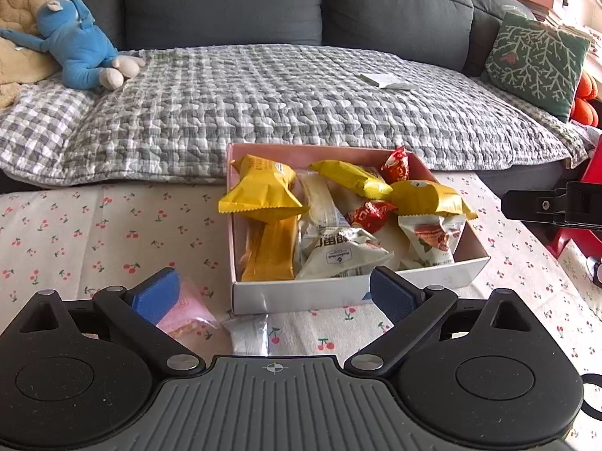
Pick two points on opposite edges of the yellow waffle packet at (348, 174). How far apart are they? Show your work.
Actual span ≈ 8.6 cm
Edge pixels: (321, 160), (389, 196)
Apparent span = √((389 − 321)² + (196 − 160)²) = 77 px
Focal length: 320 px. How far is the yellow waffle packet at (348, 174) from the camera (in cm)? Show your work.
Distance from the camera = focal length × actual span / apparent span = 320 × 8.6 / 77 = 35.7 cm
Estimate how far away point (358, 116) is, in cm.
44.0
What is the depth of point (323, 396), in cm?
5.1
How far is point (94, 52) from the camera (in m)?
0.532
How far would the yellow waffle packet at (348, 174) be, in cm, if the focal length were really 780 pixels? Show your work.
Distance from the camera = focal length × actual span / apparent span = 780 × 8.6 / 77 = 87.1 cm
